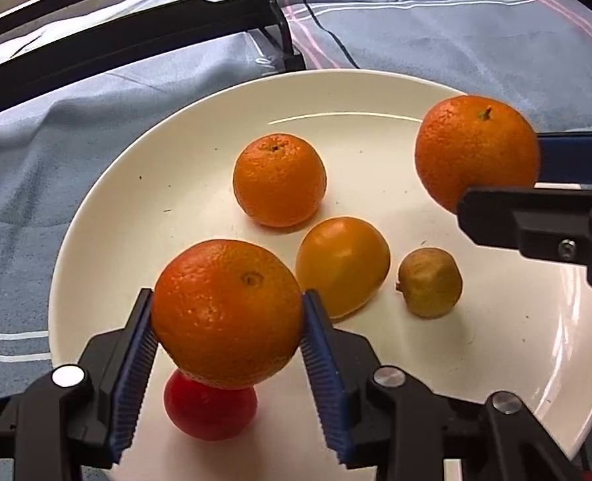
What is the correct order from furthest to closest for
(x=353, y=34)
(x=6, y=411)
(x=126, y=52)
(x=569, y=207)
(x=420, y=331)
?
(x=353, y=34), (x=126, y=52), (x=420, y=331), (x=569, y=207), (x=6, y=411)

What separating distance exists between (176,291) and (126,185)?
0.12 meters

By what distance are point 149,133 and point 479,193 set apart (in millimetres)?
175

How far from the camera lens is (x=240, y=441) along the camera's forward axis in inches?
5.47

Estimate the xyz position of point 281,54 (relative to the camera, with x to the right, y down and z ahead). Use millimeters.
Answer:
(-8, -141, 288)

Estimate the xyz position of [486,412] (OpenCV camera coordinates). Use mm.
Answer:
(41, 36, 73)

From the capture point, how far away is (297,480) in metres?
0.13

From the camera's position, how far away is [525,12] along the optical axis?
366 mm

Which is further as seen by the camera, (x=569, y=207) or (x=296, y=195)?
(x=296, y=195)

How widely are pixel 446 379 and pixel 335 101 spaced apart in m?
0.17

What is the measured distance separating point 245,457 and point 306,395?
0.111 ft

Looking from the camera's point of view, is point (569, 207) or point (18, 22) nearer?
point (569, 207)

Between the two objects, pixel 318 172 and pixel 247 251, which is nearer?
pixel 247 251

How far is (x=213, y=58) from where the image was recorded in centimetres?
33.2

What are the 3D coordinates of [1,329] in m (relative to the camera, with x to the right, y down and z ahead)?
(-0.154, 0.053, 0.172)

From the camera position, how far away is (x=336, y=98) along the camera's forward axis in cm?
23.8

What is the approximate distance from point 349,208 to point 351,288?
0.06 metres

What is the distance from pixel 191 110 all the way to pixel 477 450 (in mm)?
216

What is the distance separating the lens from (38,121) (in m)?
0.28

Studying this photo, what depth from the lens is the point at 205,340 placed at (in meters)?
0.09

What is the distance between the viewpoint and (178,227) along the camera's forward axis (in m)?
0.20

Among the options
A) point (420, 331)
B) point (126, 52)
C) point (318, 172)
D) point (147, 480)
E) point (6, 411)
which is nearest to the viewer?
point (6, 411)

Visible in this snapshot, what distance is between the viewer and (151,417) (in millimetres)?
139
